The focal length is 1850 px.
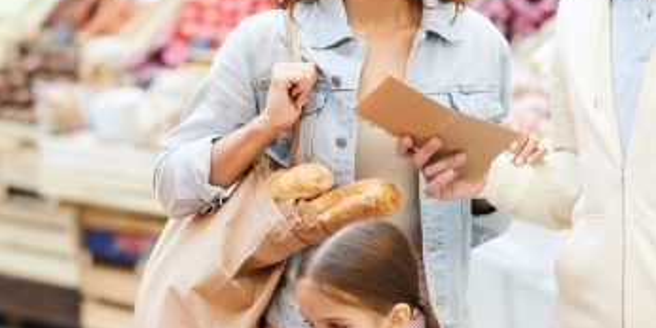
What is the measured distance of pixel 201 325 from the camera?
10.1 feet

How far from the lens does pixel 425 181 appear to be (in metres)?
3.05

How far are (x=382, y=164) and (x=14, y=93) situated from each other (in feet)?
14.1

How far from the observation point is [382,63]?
10.3 feet

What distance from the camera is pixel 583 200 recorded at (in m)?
2.94

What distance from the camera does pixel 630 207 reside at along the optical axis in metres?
2.83

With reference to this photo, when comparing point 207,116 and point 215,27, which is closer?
point 207,116

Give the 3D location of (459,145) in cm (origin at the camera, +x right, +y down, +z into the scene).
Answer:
(21, -3, 292)

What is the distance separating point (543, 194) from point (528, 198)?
0.03 m

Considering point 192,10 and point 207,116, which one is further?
point 192,10

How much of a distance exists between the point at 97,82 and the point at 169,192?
3929 millimetres

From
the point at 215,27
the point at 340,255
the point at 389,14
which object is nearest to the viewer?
the point at 340,255

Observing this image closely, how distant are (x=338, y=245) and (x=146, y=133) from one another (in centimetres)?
392

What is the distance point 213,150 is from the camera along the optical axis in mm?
3061

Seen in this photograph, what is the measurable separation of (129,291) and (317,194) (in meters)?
3.75

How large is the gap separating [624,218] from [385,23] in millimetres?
581

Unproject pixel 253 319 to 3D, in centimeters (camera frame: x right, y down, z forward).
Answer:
(-12, 26, 309)

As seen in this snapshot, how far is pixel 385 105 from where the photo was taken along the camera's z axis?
2.82m

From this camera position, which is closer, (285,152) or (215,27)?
(285,152)

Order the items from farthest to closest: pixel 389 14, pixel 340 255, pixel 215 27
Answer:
pixel 215 27 → pixel 389 14 → pixel 340 255

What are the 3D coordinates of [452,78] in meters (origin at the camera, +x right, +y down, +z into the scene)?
(0.21, -0.14, 3.12)

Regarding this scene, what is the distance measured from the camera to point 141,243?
21.6 ft

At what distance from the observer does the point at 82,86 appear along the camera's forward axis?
6970 millimetres
